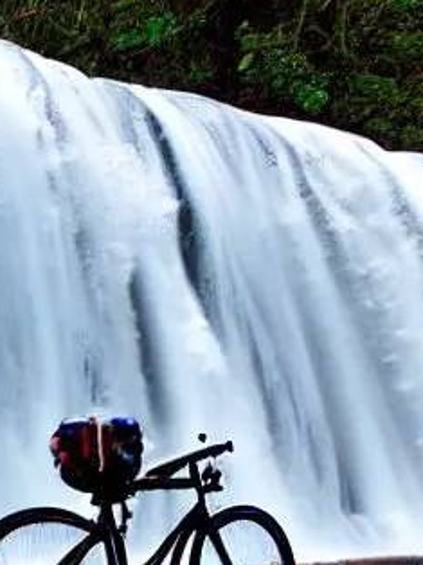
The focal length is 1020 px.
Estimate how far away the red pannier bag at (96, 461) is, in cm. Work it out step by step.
Endpoints: (49, 448), (143, 448)
Physical size ≈ 26.2 cm
Size in pixels = 143 − 49 = 94 px
Distance = focal length × physical size / size in pixels = 1020 × 26.2 / 94 = 284.3 cm
